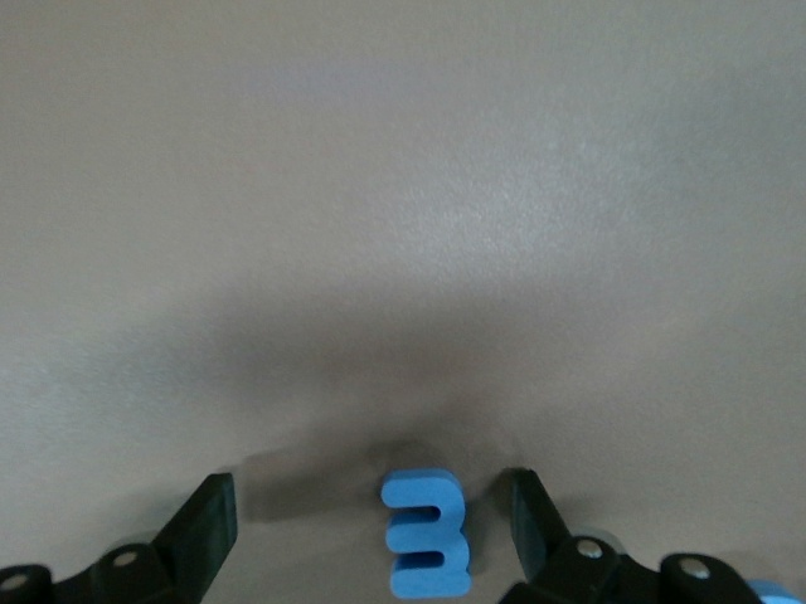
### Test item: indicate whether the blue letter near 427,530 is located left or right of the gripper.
right

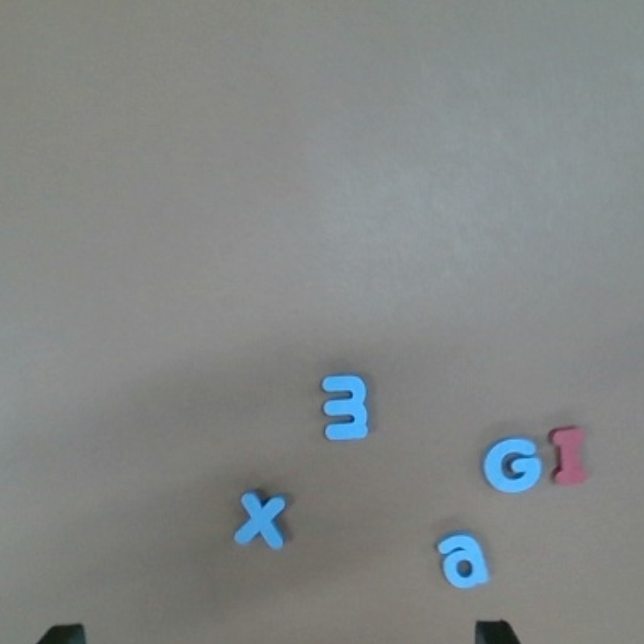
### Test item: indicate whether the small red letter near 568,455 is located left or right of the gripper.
right

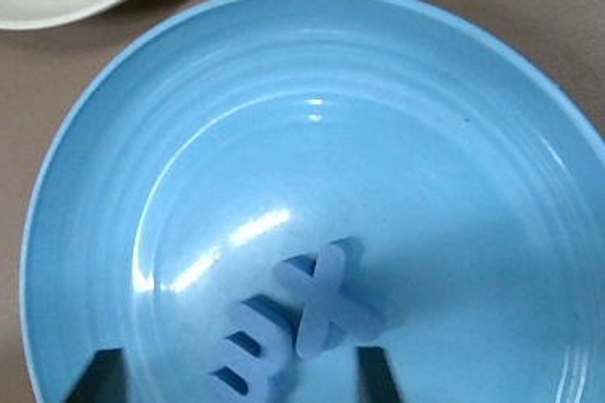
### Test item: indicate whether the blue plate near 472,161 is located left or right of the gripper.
right

